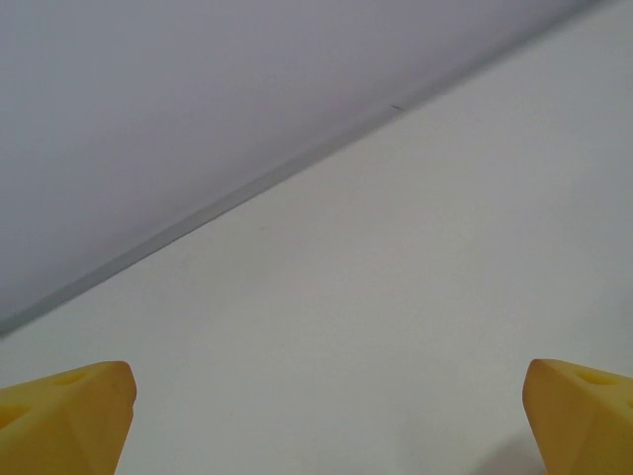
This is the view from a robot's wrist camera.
the back wall @ (199, 99) depth value:
39 centimetres
pixel (413, 408) → the back wall @ (199, 99) length:
36 centimetres
lens-to-pixel (244, 282) distance:
45 centimetres
